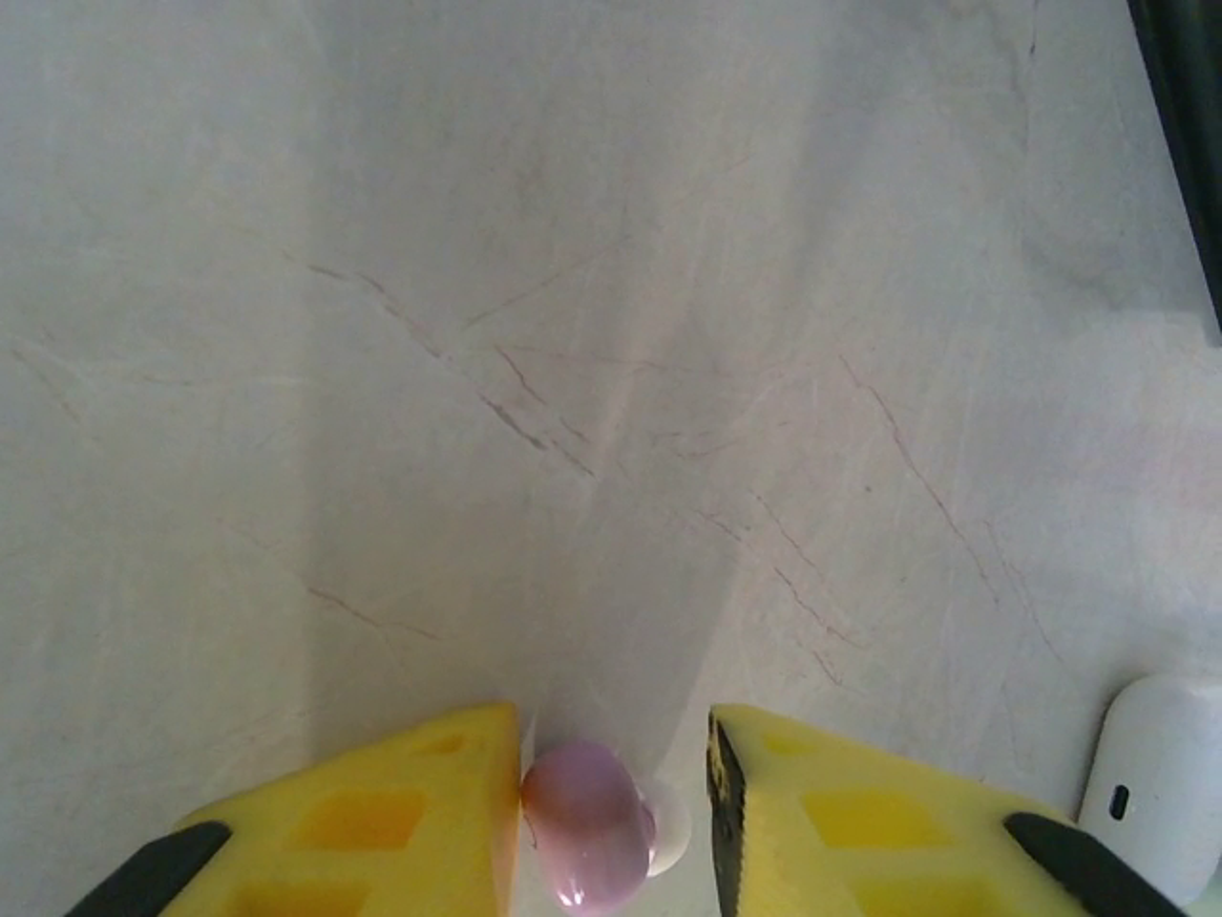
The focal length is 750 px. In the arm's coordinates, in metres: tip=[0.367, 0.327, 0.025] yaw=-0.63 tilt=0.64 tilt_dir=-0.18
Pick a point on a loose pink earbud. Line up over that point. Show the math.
Loose pink earbud: at (585, 824)
Where the gripper would land: (587, 722)
Error right in the image ≈ -0.006 m
Error up in the image ≈ -0.008 m
Image right, in the arm's axes = (cos(yaw), sin(yaw)) = (cos(-0.63), sin(-0.63)) = (0.808, -0.589)
Image up, in the arm's axes = (-sin(yaw), cos(yaw)) = (0.589, 0.808)
Move = error right × image right + error up × image up = -0.006 × (0.808, -0.589) + (-0.008) × (0.589, 0.808) = (-0.010, -0.003) m
Target = tip + move = (0.367, 0.327) + (-0.010, -0.003) = (0.357, 0.324) m
Length of the move = √((-0.010)² + (-0.003)²) = 0.010 m
Lined up before moving (within 0.02 m)? 0.010 < 0.02, so yes
